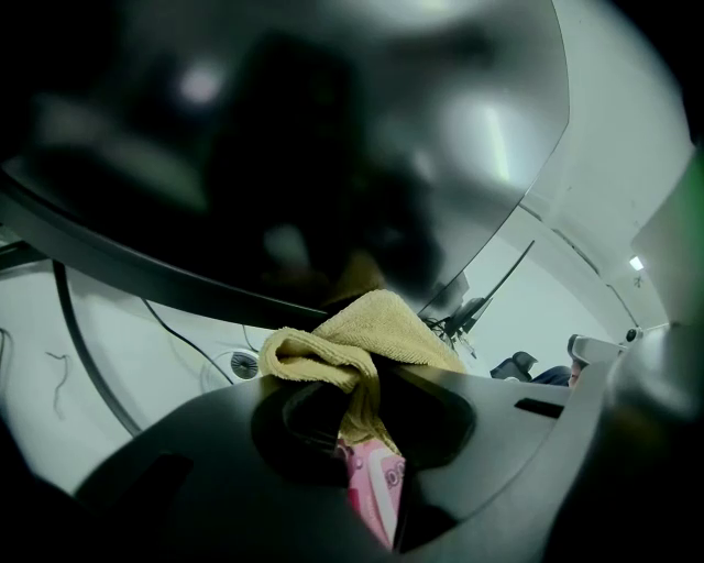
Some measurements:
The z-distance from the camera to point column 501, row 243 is 2430 millimeters.
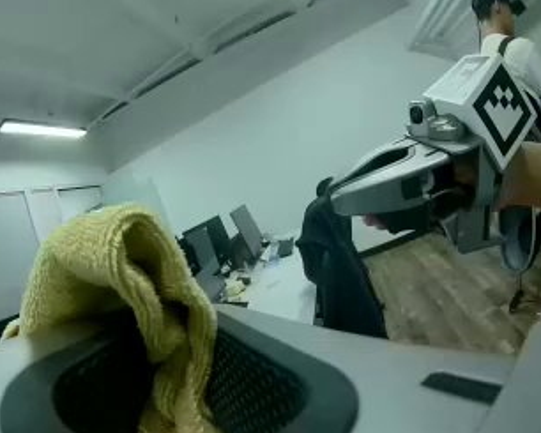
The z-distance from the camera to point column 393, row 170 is 224 millimeters.
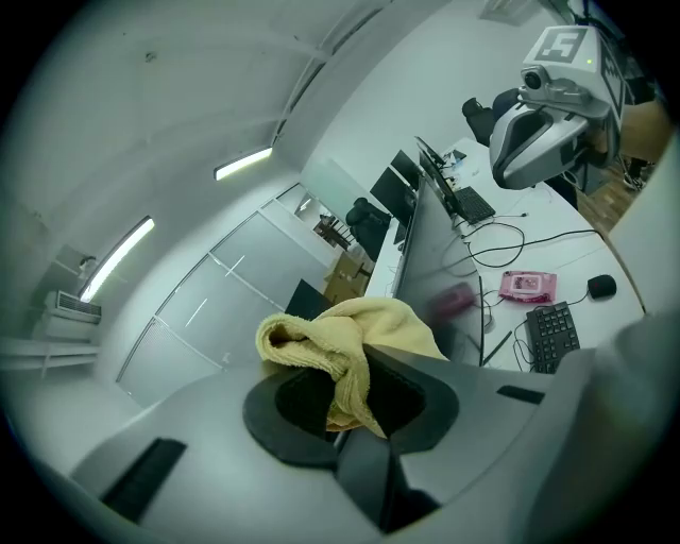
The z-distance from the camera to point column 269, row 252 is 2620 millimeters.
